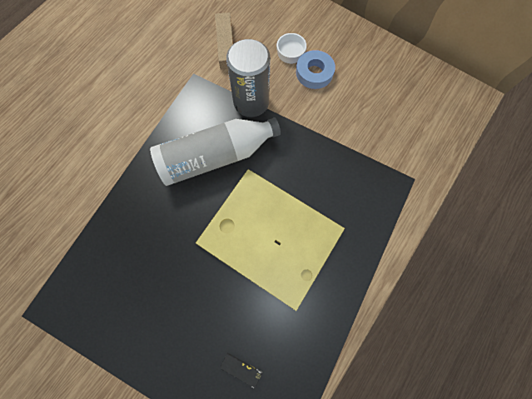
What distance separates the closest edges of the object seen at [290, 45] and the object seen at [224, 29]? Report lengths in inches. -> 3 inches
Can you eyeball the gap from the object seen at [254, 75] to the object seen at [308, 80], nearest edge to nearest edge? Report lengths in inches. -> 3 inches
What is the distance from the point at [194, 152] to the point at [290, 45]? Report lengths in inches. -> 12 inches
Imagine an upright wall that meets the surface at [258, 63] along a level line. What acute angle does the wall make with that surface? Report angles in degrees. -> 88°
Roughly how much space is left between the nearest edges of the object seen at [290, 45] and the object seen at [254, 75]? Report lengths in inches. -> 3 inches
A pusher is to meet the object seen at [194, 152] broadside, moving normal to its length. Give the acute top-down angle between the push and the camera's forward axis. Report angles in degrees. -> 21°
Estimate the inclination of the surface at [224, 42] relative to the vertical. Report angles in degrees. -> 90°
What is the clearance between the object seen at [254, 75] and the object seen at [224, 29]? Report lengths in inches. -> 2 inches
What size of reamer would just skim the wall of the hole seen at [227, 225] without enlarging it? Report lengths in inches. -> 1 inch
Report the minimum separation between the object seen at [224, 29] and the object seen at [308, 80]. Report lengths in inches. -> 5 inches
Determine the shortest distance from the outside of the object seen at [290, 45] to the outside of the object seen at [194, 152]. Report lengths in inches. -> 6 inches
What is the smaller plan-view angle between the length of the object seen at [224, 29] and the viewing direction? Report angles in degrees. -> 7°
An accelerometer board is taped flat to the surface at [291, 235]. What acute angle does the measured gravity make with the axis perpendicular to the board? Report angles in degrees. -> 0°
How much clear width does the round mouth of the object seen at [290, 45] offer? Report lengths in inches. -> 2 inches
